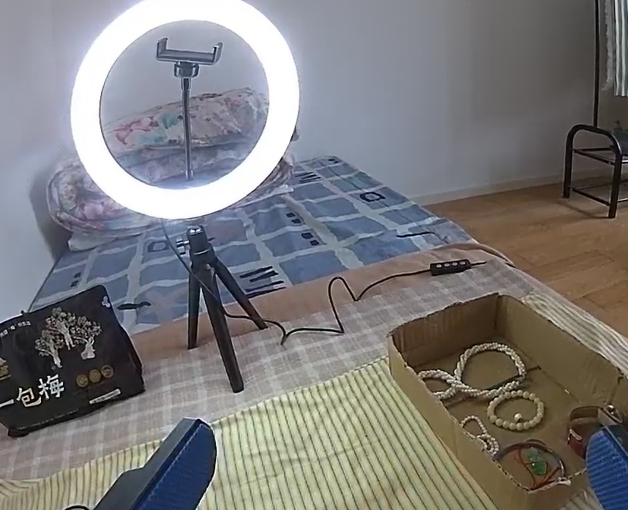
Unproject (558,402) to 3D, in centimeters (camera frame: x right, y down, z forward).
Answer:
(25.7, 15.6, 41.2)

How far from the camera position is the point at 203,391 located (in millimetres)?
545

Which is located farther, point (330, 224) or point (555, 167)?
point (555, 167)

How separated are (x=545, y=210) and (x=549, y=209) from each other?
29mm

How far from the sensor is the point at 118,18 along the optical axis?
1.280 feet

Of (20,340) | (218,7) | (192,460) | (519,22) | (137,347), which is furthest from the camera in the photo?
(519,22)

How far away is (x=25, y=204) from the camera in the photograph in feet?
3.395

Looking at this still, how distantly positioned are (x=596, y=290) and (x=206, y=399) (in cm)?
117.6

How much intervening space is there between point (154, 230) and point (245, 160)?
2.671 ft

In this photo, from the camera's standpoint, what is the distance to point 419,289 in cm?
69.0

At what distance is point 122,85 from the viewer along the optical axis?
4.900 feet

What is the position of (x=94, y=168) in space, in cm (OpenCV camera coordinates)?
(-24.7, -9.9, 45.6)

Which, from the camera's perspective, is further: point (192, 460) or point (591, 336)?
point (591, 336)

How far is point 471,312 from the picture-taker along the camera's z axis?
0.518 meters

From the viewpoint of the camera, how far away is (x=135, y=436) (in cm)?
47.9

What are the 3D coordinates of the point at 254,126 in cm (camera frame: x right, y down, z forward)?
(-16.9, -34.6, 118.9)

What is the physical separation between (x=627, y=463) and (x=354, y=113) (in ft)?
5.999

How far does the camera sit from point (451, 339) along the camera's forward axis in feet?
1.697

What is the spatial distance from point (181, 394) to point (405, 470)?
12.01 inches

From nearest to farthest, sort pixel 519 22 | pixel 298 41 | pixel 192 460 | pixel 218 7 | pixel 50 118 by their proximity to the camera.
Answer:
pixel 192 460 < pixel 218 7 < pixel 50 118 < pixel 298 41 < pixel 519 22

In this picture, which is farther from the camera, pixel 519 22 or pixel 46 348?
pixel 519 22

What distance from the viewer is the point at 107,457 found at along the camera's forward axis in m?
0.444

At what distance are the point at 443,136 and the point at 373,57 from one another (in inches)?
19.12
